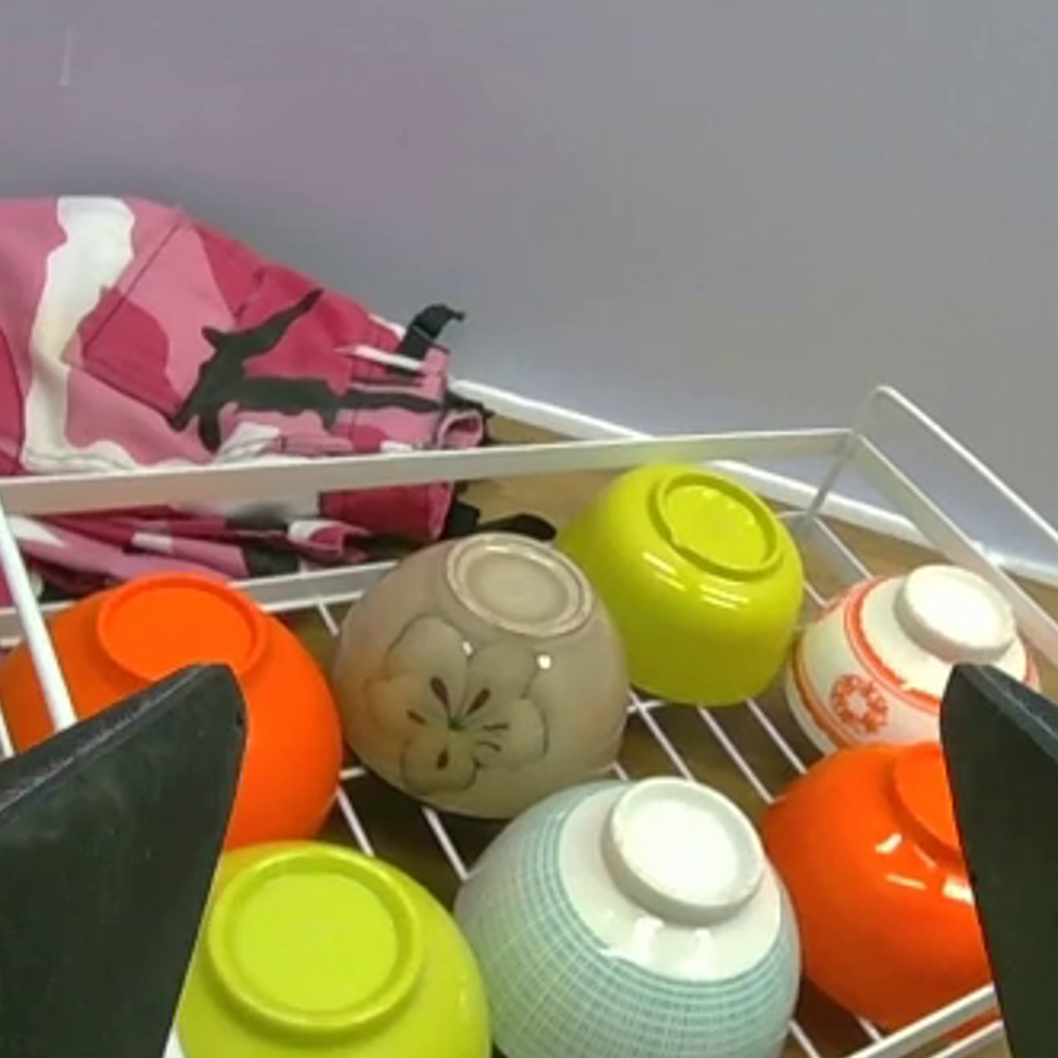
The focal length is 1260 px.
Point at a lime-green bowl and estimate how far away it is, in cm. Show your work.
Position in the image: (692, 567)
Edges: (637, 471), (756, 693)
Apparent size = √((756 - 637)² + (693 - 471)²) = 252 px
Actual size ≈ 10.3 cm
Depth = focal length × actual size / apparent size = 1260 × 10.3 / 252 = 51.5 cm
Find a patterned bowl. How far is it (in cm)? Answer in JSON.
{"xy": [628, 925], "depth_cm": 35.1}
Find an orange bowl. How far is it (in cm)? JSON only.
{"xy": [155, 624], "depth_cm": 36.7}
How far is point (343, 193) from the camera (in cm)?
67.8
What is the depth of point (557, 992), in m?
0.347
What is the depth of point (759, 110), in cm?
65.0
